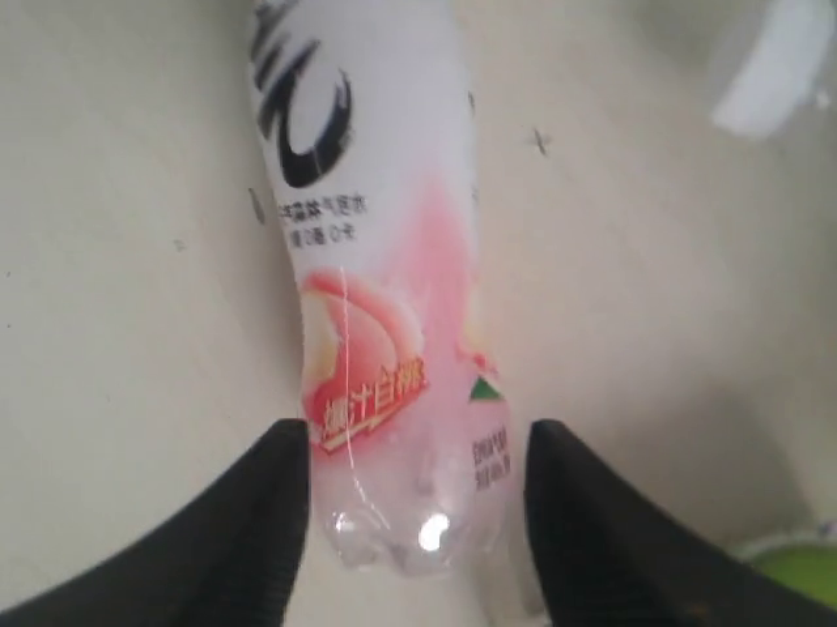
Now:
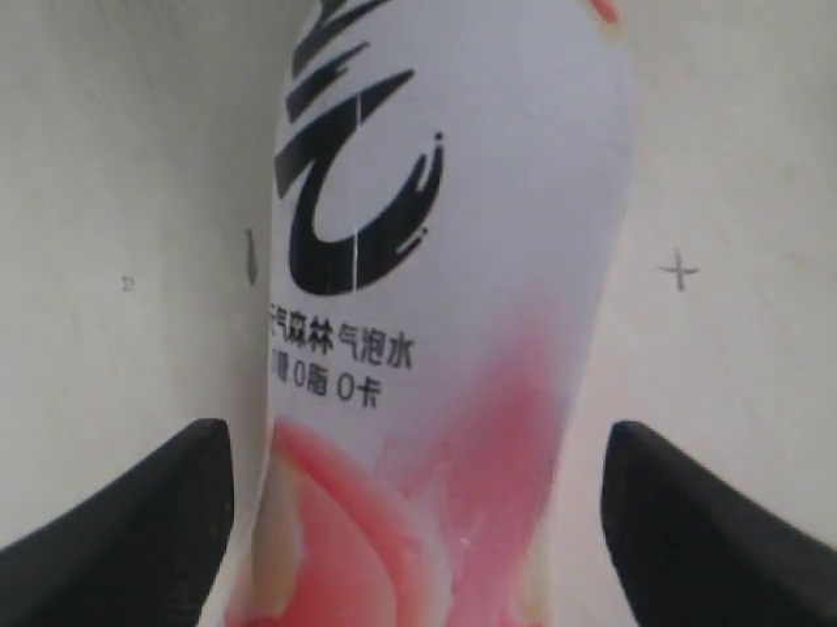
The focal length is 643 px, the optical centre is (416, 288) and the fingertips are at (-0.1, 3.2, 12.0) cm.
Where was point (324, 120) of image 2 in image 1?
[278, 84]
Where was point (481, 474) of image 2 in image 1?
[421, 264]
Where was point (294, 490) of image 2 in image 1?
[322, 306]
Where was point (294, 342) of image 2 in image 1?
[300, 221]
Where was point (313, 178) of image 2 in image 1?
[282, 120]
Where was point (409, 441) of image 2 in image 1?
[376, 254]
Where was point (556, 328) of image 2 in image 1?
[445, 171]
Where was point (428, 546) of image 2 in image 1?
[403, 309]
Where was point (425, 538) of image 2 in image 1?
[400, 305]
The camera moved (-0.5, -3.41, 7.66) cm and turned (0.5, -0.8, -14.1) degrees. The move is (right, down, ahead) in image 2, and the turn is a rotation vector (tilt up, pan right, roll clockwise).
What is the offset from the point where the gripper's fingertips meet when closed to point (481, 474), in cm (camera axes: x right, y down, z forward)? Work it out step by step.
In image 1: (421, 264)
Lens distortion: small
With the camera's turn undone = (421, 264) rotated by (-0.5, 0.8, 14.1) degrees = (435, 273)
Shift in y = 273 - 474 = -201 px
Pixels from centre = 273 - 288 = -15 px
Depth = (focal length · move down - pixels from centre · move ahead) / shift = (643 · (-3.41) - (-15) · 7.66) / (-201) = (-2192.63 - (-114.9)) / (-201) = -2077.73 / (-201) = 10.3 cm
Right of the camera = (x - centre x) · depth / focal length = (481 - 416) · 10.3 / 643 = 1.0 cm
Down from the camera = (y - centre y) · depth / focal length = (474 - 288) · 10.3 / 643 = 3.0 cm
Offset = (right, down, depth) - fingertips = (1.0, 3.0, 10.3) - (-0.1, 3.2, 12.0) = (1.1, -0.2, -1.7) cm
Between the fingers? yes
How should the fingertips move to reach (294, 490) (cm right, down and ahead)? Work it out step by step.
In image 1: (322, 306)
Lens distortion: small
With the camera's turn undone = (322, 306) rotated by (-0.5, 0.8, 14.1) degrees = (329, 289)
Shift in y = 289 - 490 = -201 px
Pixels from centre = 289 - 288 = 1 px
Depth = (focal length · move down - pixels from centre · move ahead) / shift = (643 · (-3.41) - 1 · 7.66) / (-201) = (-2192.63 - 7.66) / (-201) = -2200.29 / (-201) = 10.9 cm
Right of the camera = (x - centre x) · depth / focal length = (294 - 416) · 10.9 / 643 = -2.1 cm
Down from the camera = (y - centre y) · depth / focal length = (490 - 288) · 10.9 / 643 = 3.4 cm
Offset = (right, down, depth) - fingertips = (-2.1, 3.4, 10.9) - (-0.1, 3.2, 12.0) = (-2.0, 0.2, -1.1) cm
Between the fingers? maybe
